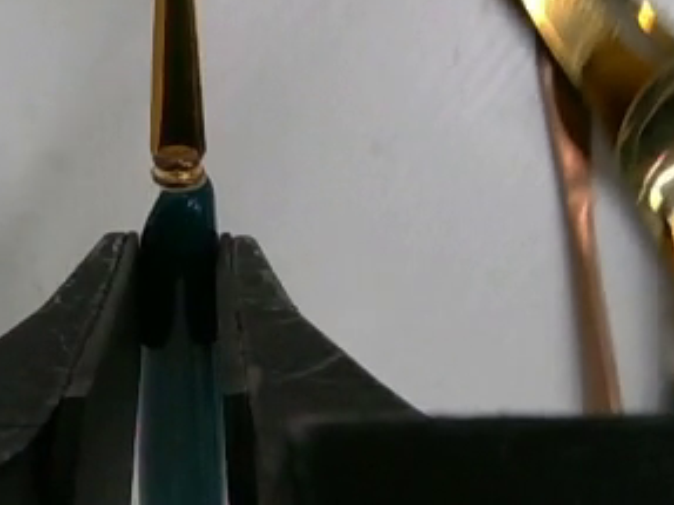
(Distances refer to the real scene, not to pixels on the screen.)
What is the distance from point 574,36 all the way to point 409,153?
5.1 centimetres

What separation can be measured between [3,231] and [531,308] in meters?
0.146

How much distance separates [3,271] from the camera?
0.232 m

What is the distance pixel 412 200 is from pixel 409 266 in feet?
0.061

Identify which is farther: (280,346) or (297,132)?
(297,132)

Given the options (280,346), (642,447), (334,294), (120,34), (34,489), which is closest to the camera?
(642,447)

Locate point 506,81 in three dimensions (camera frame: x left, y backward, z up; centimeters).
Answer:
(-4.4, -24.5, 4.5)

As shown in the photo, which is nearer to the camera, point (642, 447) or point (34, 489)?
point (642, 447)

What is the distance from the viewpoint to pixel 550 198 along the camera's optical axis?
0.259 meters

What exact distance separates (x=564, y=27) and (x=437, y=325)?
0.087 m

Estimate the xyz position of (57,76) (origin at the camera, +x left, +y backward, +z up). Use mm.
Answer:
(69, -219, 44)

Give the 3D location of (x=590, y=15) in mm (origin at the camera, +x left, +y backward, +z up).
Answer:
(-64, -239, 61)

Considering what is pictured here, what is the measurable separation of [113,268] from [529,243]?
0.162 metres

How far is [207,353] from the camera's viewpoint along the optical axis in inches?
5.01

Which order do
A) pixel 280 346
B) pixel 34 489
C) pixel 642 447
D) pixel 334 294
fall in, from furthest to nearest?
1. pixel 334 294
2. pixel 280 346
3. pixel 34 489
4. pixel 642 447

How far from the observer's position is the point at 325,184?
0.800 feet

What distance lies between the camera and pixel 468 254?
259mm

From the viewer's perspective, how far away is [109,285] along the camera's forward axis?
0.116 meters

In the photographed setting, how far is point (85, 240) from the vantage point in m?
0.235

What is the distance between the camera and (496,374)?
273mm

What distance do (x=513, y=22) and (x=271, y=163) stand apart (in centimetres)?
7.2

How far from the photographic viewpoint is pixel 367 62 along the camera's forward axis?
23.5 centimetres

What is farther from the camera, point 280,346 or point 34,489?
point 280,346
